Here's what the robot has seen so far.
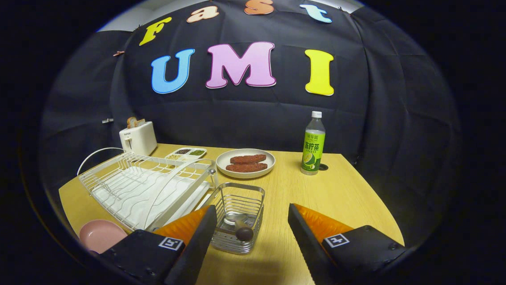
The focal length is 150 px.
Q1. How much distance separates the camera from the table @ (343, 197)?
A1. 28 cm

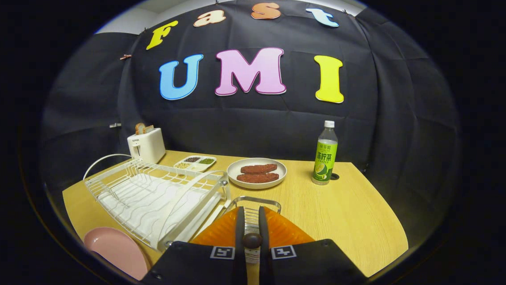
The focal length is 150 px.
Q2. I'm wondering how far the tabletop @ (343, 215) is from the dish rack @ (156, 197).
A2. 47 cm

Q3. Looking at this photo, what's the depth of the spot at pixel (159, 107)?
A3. 76 cm

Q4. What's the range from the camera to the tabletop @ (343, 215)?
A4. 24 cm

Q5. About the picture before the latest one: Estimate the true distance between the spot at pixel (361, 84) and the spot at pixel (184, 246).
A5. 101 cm

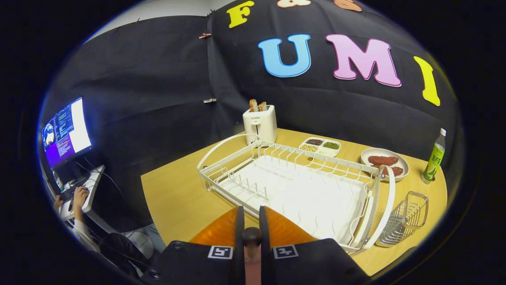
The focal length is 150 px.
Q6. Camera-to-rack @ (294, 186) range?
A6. 35 cm

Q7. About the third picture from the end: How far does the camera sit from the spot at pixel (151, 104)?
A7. 72 cm

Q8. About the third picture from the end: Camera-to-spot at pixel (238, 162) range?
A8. 49 cm

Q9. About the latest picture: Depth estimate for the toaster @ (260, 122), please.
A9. 56 cm

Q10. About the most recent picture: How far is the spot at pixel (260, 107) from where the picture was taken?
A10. 63 cm

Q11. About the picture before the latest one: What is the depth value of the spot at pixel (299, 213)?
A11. 27 cm

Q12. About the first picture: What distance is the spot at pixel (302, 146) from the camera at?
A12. 74 cm

